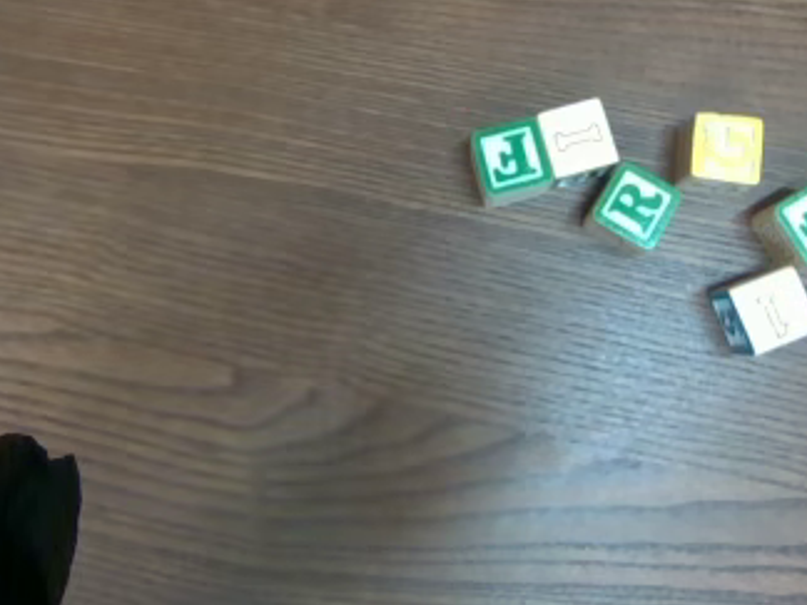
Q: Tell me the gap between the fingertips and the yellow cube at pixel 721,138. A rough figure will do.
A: About 12in.
